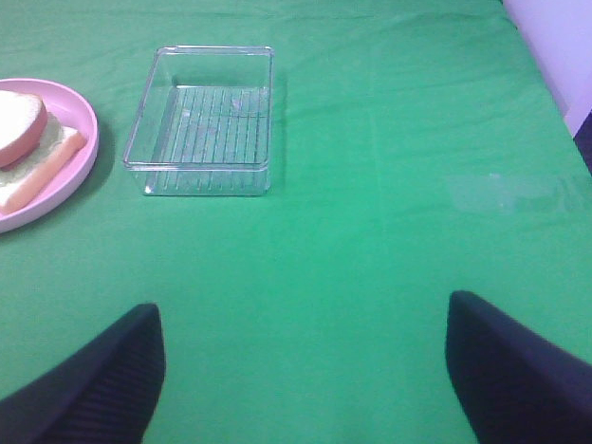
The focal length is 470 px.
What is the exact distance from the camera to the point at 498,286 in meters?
0.404

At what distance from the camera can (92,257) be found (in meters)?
0.414

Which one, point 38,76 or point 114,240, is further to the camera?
point 38,76

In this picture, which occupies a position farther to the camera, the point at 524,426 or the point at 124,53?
the point at 124,53

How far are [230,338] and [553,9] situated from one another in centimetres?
55.2

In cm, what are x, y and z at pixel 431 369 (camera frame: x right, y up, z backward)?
(10.1, -11.0, -36.0)

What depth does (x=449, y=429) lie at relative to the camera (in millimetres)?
334

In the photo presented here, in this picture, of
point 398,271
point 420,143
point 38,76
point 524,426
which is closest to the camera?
point 524,426

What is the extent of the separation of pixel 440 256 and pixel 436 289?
0.114 ft

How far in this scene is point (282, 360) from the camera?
362 mm

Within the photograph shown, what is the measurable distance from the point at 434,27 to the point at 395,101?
0.174 meters

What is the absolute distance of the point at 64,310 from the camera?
15.12 inches

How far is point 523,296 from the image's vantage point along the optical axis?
0.398 m

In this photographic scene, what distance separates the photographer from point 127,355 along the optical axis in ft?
0.320

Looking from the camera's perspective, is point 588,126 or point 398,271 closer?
point 398,271

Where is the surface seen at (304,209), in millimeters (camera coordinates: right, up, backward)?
(8, 12, -451)

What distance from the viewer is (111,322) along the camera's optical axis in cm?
37.9

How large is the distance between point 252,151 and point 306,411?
26.4cm

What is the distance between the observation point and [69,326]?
376mm

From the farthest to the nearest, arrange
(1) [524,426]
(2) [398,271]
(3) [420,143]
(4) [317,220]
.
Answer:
(3) [420,143] > (4) [317,220] > (2) [398,271] > (1) [524,426]

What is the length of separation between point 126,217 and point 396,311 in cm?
25.5

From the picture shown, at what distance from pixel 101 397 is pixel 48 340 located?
1.073 ft

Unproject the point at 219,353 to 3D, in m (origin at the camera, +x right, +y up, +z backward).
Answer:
(-0.058, -0.100, -0.365)
